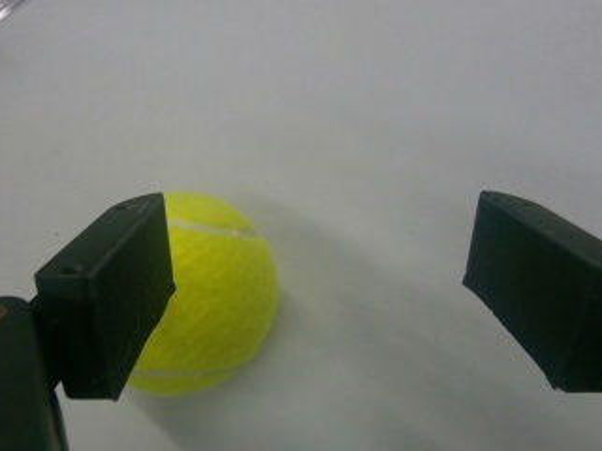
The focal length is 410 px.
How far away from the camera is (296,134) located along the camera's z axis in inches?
8.11

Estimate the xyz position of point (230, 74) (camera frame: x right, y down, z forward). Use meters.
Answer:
(-0.042, -0.090, 0.240)

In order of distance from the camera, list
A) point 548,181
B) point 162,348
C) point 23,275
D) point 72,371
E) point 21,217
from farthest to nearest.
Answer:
point 21,217 → point 23,275 → point 548,181 → point 162,348 → point 72,371

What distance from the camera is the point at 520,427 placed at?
0.126 metres

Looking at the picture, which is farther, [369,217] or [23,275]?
[23,275]

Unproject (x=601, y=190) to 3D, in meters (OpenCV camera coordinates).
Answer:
(0.116, -0.013, 0.160)

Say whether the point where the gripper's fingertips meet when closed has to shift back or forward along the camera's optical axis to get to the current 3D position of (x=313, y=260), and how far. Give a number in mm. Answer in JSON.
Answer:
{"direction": "forward", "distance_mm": 56}

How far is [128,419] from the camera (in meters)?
0.148

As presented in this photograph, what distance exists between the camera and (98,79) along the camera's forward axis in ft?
0.870

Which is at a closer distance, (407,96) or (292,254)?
(292,254)

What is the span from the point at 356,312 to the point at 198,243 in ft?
0.226

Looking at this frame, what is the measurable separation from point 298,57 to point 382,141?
0.270 ft

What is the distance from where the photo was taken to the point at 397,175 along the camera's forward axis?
0.182 meters

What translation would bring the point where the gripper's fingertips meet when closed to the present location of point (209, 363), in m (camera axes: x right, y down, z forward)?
(-0.033, 0.032, 0.006)

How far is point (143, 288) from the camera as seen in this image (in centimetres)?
8.3

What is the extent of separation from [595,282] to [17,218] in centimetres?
25.0

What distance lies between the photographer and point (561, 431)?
0.124 metres

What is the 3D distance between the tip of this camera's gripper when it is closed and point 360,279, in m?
0.053

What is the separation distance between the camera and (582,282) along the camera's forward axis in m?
0.071

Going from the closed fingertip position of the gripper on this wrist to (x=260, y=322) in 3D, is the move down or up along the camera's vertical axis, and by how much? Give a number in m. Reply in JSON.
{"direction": "down", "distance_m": 0.022}

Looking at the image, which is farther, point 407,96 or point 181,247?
point 407,96

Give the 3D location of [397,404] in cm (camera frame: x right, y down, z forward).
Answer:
(3.2, 6.0, 13.6)

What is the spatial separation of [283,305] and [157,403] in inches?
2.32

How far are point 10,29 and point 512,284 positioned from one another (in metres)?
0.415

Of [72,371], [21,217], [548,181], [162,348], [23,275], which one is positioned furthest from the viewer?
[21,217]

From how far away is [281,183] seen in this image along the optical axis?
0.192 m

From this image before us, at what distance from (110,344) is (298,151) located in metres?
0.145
